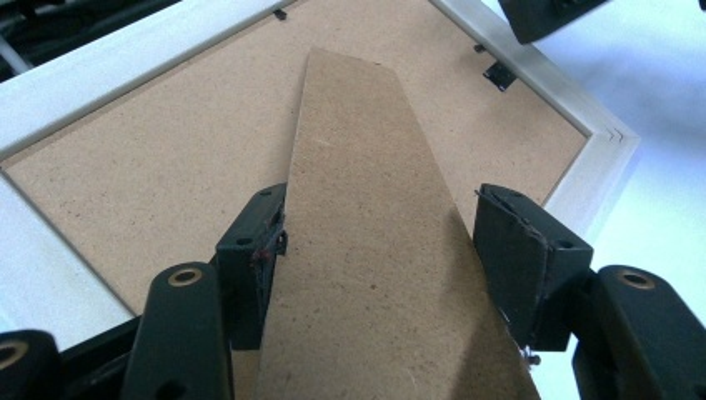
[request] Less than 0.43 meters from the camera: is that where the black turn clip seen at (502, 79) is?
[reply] Yes.
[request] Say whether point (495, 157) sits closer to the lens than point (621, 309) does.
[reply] No.
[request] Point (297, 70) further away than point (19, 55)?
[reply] No.
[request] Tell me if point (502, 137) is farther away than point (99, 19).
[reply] No.
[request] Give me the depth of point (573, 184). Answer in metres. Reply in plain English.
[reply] Somewhere near 0.196 meters.
